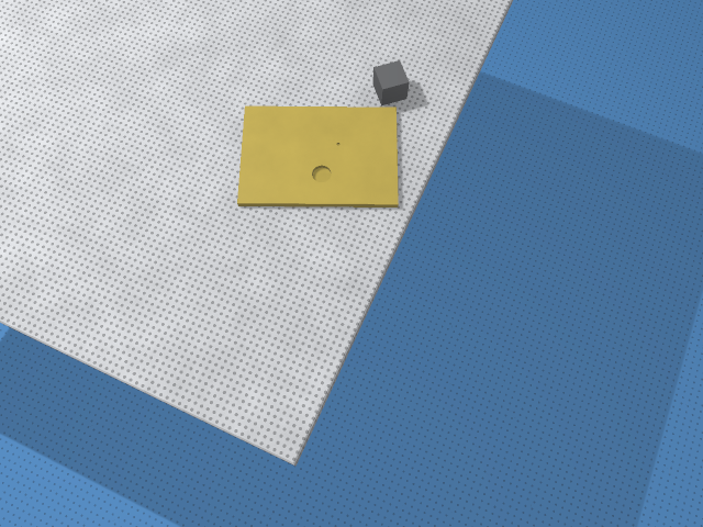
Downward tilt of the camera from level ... 69°
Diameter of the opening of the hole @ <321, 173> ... 2.6 centimeters
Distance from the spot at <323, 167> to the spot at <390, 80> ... 15.5 centimeters
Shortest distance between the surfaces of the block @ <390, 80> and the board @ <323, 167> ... 0.8 centimeters
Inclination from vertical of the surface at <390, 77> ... 90°
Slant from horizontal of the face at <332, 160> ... 1°
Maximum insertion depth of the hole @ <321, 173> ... 0.6 centimeters
